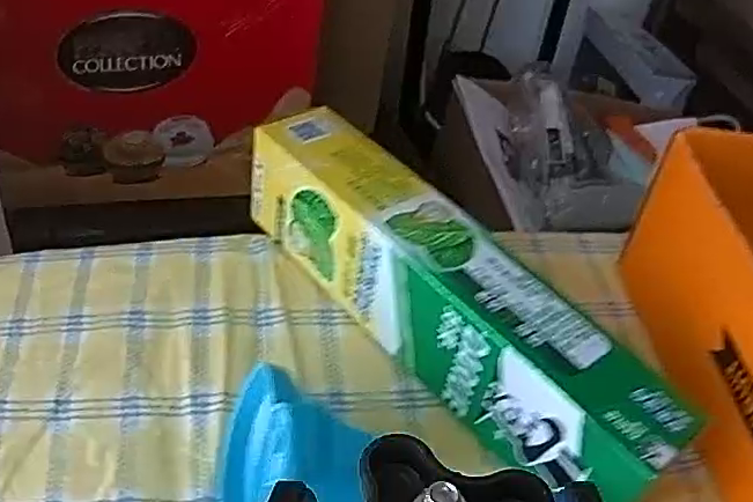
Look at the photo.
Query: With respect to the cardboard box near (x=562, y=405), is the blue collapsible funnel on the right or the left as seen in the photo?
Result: left
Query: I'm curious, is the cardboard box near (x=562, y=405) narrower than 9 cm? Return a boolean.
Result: True
